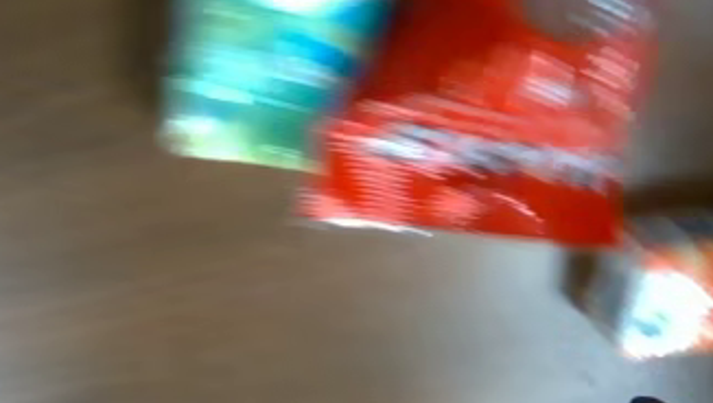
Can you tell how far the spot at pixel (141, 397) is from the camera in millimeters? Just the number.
284

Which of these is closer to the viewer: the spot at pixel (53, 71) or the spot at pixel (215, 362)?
spot at pixel (53, 71)

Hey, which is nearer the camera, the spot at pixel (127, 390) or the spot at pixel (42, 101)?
spot at pixel (42, 101)

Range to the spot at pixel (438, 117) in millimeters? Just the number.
202

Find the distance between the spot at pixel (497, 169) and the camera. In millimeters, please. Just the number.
225

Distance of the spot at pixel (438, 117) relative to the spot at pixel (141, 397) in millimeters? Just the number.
172

